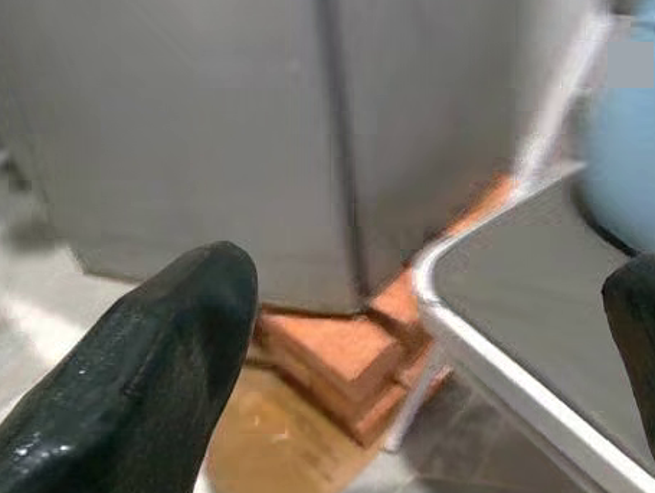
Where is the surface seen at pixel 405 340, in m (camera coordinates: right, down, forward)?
(0.109, 0.132, 0.812)

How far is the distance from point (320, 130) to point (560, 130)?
277 mm

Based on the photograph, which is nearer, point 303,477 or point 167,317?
point 167,317

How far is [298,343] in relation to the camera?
83.8cm

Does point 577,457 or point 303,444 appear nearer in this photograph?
point 577,457

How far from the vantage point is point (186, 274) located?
3.36 inches

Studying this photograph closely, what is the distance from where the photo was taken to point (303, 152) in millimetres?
625

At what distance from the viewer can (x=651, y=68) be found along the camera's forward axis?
0.516 metres

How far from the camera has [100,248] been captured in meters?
0.965

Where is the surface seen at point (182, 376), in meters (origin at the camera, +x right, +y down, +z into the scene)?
(-0.018, 0.016, 0.074)

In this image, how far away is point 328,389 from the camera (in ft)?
2.793

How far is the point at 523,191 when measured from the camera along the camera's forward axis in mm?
659

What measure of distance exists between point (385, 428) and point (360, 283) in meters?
0.240

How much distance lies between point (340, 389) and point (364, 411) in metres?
0.049

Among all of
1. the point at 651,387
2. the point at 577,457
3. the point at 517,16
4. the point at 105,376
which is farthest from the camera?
the point at 517,16

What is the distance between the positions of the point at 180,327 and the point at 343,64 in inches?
20.73

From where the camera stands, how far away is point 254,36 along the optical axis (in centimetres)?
54.9

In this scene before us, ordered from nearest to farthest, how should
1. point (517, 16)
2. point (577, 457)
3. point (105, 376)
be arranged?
point (105, 376), point (577, 457), point (517, 16)

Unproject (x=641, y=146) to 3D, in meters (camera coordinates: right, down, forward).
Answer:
(0.294, -0.094, 0.524)

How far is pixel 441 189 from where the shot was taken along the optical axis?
2.726 ft

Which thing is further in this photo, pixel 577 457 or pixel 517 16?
pixel 517 16

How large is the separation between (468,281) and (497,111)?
1.302 ft

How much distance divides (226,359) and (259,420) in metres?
0.888
